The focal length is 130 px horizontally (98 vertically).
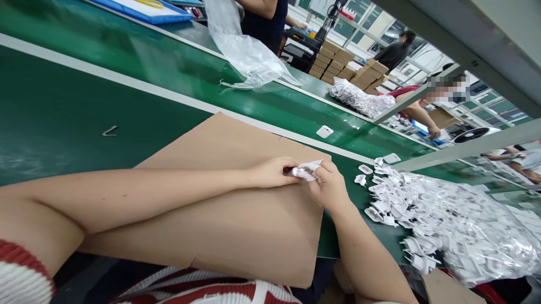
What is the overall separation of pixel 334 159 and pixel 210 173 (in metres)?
0.366

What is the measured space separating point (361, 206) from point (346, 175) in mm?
122

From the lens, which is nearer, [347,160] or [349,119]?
[347,160]

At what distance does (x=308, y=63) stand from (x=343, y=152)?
9.243ft

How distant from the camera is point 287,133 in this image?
42.0 cm

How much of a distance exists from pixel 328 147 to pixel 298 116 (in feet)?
0.745

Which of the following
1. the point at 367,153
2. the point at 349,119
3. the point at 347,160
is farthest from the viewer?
the point at 349,119

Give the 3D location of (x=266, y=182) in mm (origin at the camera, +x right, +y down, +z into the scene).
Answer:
(-6, 75, 252)

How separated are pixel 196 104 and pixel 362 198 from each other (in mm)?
585

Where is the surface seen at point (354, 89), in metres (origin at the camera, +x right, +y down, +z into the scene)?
(0.470, -0.468, 0.681)

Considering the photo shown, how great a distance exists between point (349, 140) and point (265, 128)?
15.02 inches

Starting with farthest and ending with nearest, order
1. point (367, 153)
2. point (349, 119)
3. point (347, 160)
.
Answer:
point (349, 119)
point (367, 153)
point (347, 160)

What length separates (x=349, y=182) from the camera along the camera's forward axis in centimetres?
37.8

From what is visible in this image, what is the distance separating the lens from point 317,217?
27.7 centimetres

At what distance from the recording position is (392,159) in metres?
0.474

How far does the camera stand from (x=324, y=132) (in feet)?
1.490

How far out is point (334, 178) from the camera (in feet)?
0.715

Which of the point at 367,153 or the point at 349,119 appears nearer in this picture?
the point at 367,153

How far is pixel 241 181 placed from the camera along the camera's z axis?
0.791ft

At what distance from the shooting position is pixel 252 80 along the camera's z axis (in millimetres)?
571

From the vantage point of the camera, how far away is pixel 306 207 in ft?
0.936

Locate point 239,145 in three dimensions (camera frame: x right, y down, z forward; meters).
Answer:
(-0.075, -0.023, 0.361)
